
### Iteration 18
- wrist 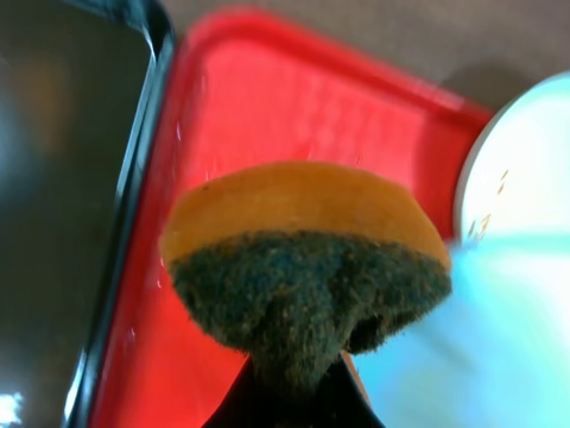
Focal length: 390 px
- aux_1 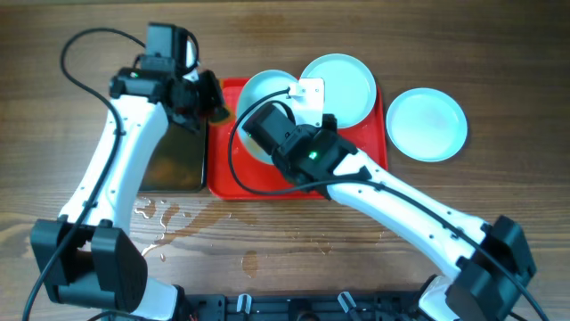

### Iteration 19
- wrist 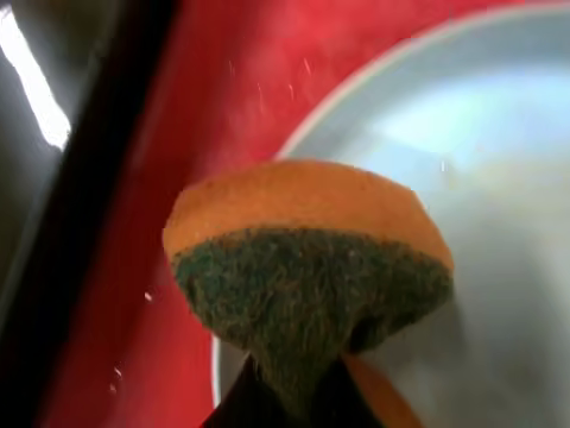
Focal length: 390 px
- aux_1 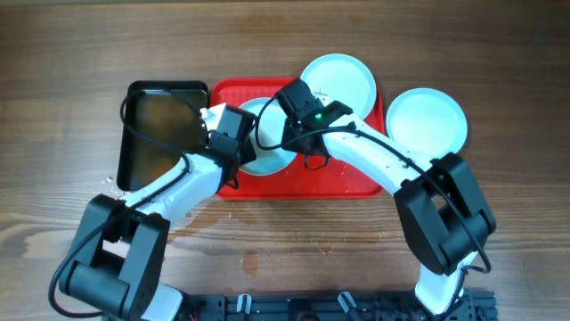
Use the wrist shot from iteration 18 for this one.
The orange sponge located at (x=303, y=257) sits 6 cm from the camera.
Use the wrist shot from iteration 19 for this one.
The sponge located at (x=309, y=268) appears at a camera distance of 6 cm.
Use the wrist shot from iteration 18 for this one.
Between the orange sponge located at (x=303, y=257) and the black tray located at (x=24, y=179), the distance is 20 cm.
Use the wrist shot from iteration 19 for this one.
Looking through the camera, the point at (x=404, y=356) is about 11 cm away.
